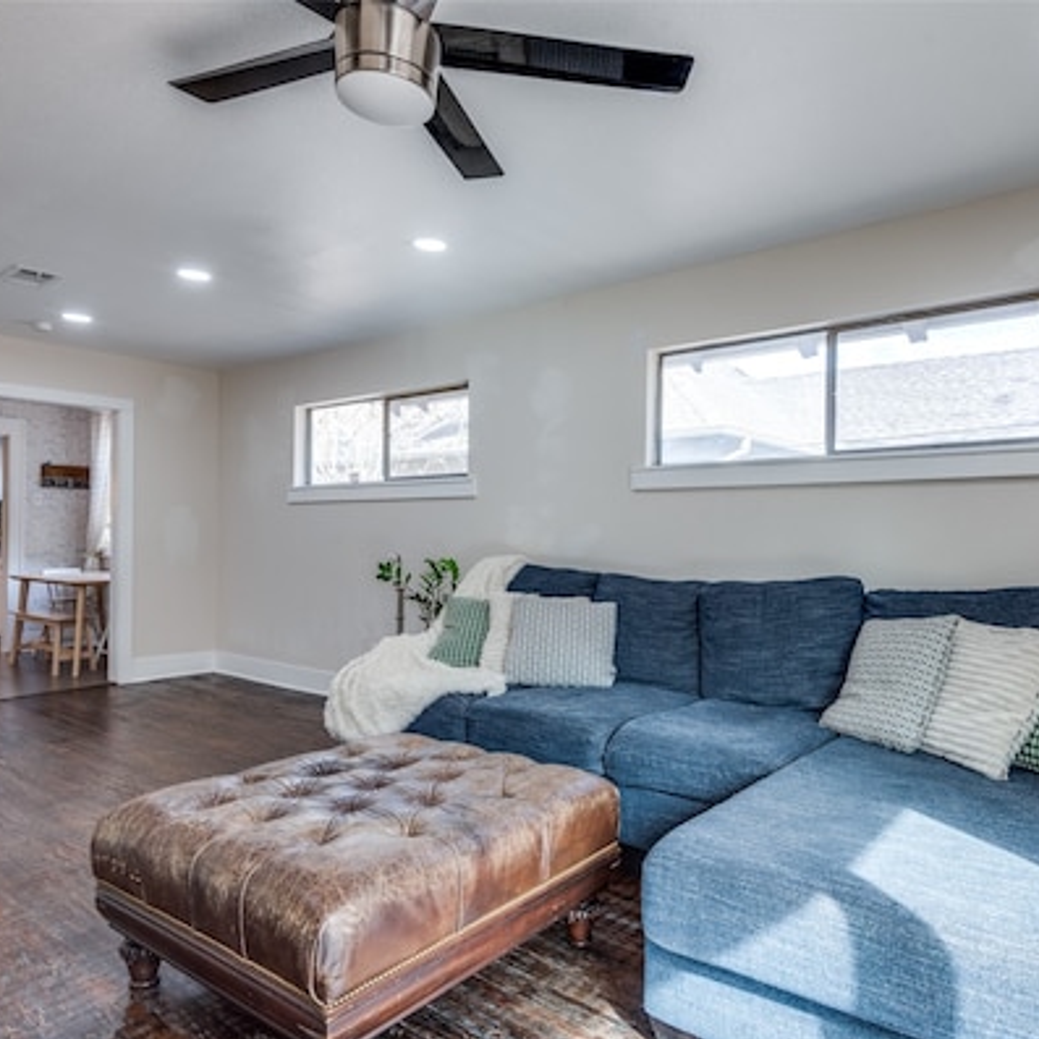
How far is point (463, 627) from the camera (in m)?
3.500
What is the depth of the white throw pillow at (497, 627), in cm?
343.2
